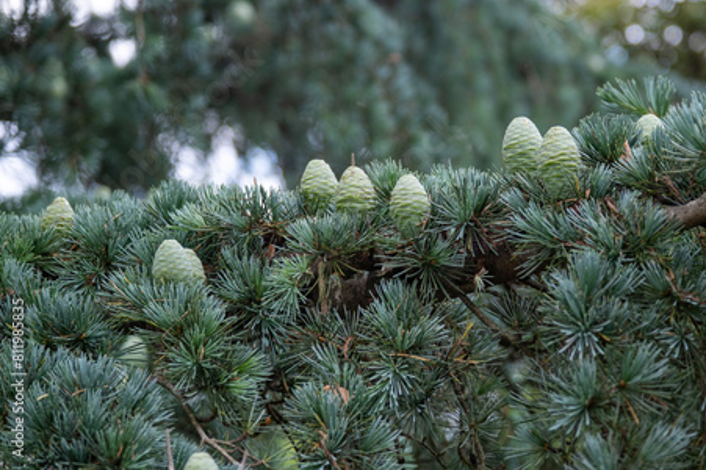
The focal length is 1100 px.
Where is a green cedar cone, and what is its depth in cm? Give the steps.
Location: (559, 163)
Endpoints: (558, 127), (561, 198)
Span in the image = sqrt((561 - 558)**2 + (198 - 127)**2) = 71 px
Real span ~ 7.2 cm
Depth = focal length * real span / span in the image = 1100 * 7.2 / 71 = 111.5 cm
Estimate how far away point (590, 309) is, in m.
0.974
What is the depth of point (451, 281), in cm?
111.0
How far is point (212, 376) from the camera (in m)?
1.057
